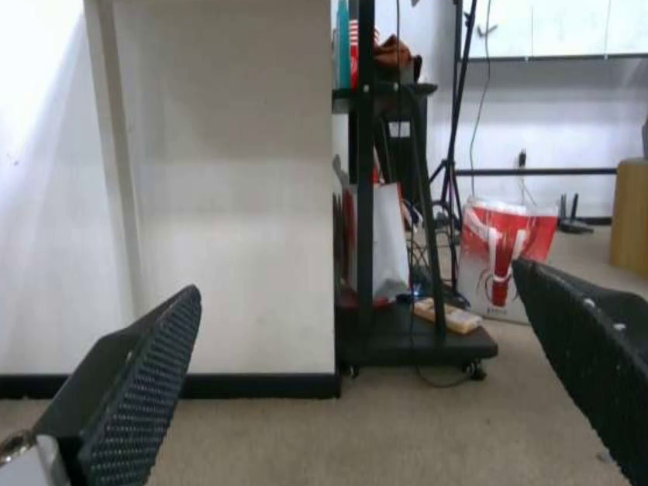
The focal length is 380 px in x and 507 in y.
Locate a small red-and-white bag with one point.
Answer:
(505, 258)

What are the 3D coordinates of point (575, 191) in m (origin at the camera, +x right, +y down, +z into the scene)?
(1.892, -0.286, 2.842)

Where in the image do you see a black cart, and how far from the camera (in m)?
(408, 332), 1.050 m

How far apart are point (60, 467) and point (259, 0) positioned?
0.85 meters

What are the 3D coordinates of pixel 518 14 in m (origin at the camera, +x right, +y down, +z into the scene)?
(1.255, -1.105, 2.455)

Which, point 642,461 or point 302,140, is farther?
point 302,140

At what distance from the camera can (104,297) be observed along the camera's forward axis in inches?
36.29

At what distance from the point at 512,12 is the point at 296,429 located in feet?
8.25

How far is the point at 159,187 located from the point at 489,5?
237.8cm

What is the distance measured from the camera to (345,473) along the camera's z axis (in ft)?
2.29

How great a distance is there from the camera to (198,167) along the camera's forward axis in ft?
2.81

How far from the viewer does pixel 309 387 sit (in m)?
0.93

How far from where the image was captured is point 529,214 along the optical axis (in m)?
1.27

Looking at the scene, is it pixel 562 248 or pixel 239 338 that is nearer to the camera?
pixel 239 338

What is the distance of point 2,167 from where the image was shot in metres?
0.87

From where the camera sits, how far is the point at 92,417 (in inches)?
2.71

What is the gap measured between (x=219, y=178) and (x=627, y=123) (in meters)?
3.28

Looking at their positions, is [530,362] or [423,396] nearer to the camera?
[423,396]

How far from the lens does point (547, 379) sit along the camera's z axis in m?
1.00
